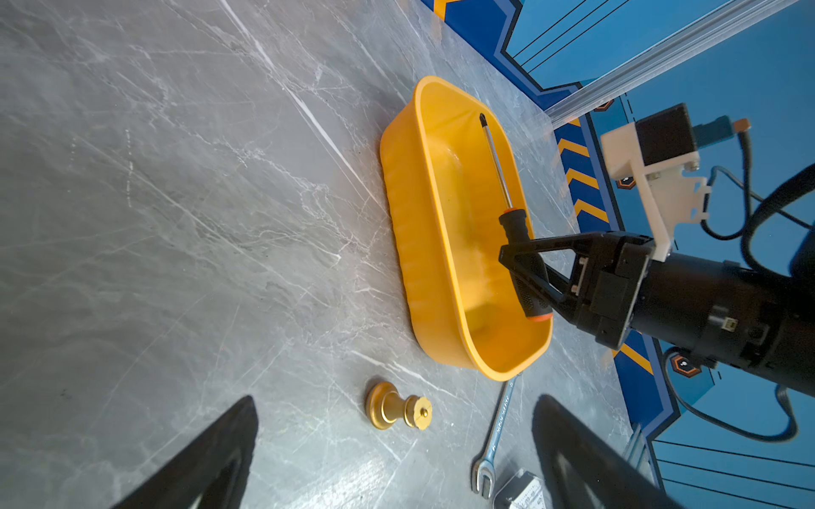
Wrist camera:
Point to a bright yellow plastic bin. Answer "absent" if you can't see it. (419,221)
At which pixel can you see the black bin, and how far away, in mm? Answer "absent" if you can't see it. absent
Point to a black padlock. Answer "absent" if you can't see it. absent
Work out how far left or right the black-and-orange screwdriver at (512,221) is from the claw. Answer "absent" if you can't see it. 109 millimetres to the right
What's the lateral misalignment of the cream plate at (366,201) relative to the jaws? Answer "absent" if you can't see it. absent
